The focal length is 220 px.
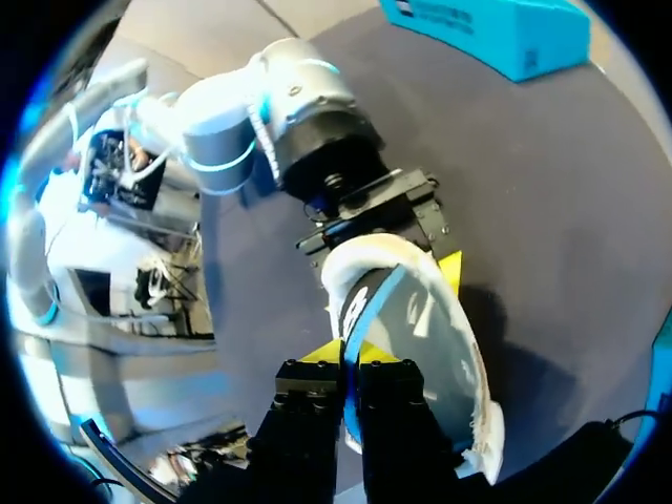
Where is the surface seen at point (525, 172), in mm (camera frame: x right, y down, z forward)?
(184, -90, 166)

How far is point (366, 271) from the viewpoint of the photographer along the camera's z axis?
118 millimetres

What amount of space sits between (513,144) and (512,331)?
19.9 centimetres

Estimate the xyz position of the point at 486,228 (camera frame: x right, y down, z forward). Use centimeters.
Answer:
(13.0, -2.9, 18.3)

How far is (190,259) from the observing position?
77.38 inches

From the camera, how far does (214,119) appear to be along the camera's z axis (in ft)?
0.54

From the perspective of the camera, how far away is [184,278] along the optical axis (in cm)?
190.0

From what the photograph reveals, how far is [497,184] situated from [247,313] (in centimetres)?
36.8

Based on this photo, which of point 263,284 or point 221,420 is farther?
point 221,420

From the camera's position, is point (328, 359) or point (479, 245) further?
point (479, 245)

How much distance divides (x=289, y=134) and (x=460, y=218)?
16.9 cm

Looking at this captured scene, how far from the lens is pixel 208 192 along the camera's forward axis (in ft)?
0.91

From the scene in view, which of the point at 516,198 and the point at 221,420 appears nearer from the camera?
the point at 516,198

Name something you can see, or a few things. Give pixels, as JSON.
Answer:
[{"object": "insole", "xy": [414, 337]}]

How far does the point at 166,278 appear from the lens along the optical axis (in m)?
1.50

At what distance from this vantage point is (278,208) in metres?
0.31

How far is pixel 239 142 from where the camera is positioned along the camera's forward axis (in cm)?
21.7

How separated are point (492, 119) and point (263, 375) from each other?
0.46 metres
